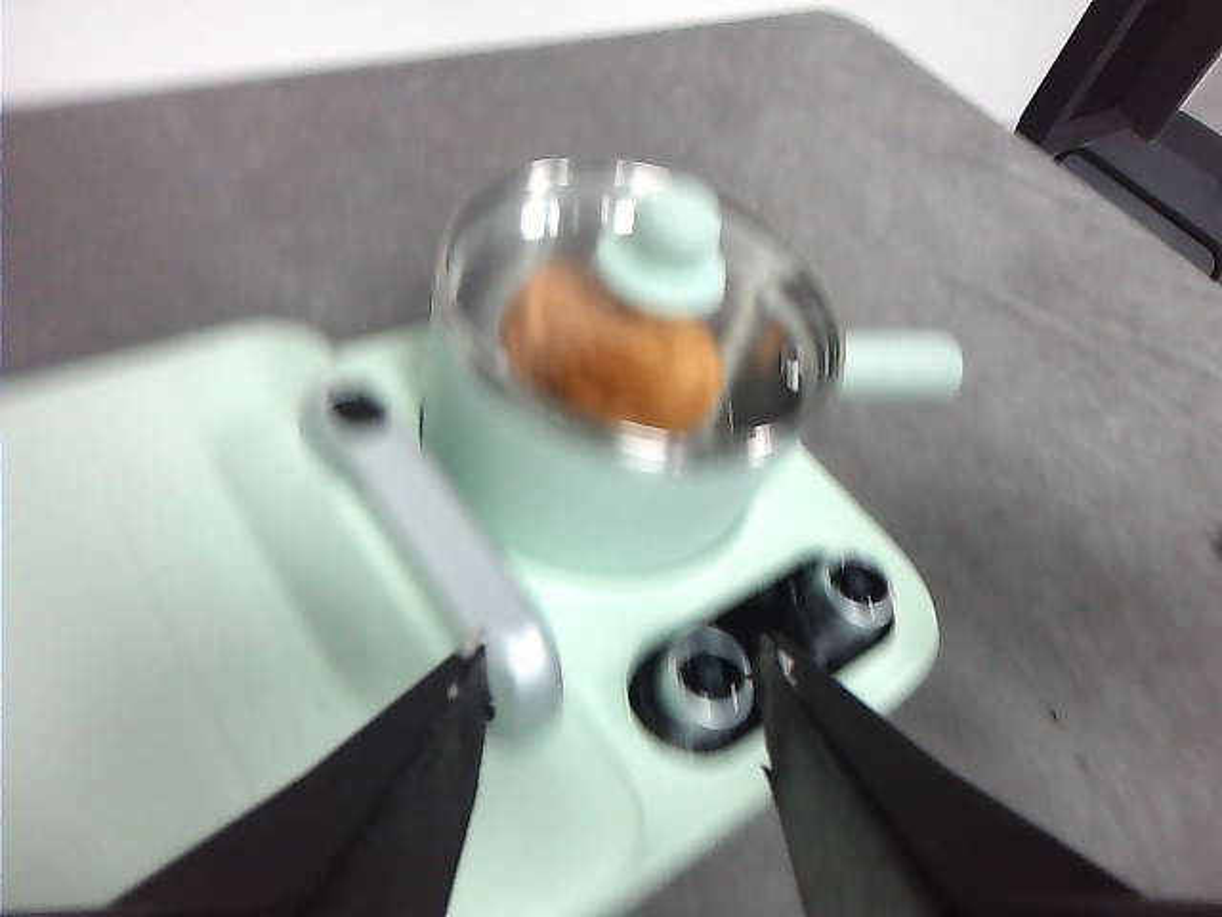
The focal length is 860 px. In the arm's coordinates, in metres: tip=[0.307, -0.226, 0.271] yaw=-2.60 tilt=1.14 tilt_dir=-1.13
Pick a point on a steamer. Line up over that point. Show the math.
Steamer: at (571, 499)
Where the gripper would land: below the picture
Offset right in the picture: about 0.006 m
Offset up in the picture: about 0.139 m
Picture right, in the arm's axes = (cos(yaw), sin(yaw)) = (cos(-2.60), sin(-2.60)) = (-0.857, -0.516)
Picture up, in the arm's axes = (-sin(yaw), cos(yaw)) = (0.516, -0.857)
Move = offset right * picture right + offset up * picture up = 0.006 * (-0.857, -0.516) + 0.139 * (0.516, -0.857) = (0.067, -0.122) m
New position = tip + move = (0.307, -0.226) + (0.067, -0.122) = (0.374, -0.348) m
Length of the move = sqrt(0.067^2 + (-0.122)^2) = 0.139 m
Lined up already (within 0.02 m)? 0.139 >= 0.02, so no
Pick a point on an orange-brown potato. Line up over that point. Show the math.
Orange-brown potato: at (611, 344)
Where the gripper would land: below the picture
Offset right in the picture: about 0.014 m
Offset up in the picture: about 0.192 m
Picture right, in the arm's axes = (cos(yaw), sin(yaw)) = (cos(-2.60), sin(-2.60)) = (-0.857, -0.516)
Picture up, in the arm's axes = (-sin(yaw), cos(yaw)) = (0.516, -0.857)
Move = offset right * picture right + offset up * picture up = 0.014 * (-0.857, -0.516) + 0.192 * (0.516, -0.857) = (0.087, -0.172) m
New position = tip + move = (0.307, -0.226) + (0.087, -0.172) = (0.394, -0.398) m
Length of the move = sqrt(0.087^2 + (-0.172)^2) = 0.193 m
Lined up already (within 0.02 m)? 0.193 >= 0.02, so no
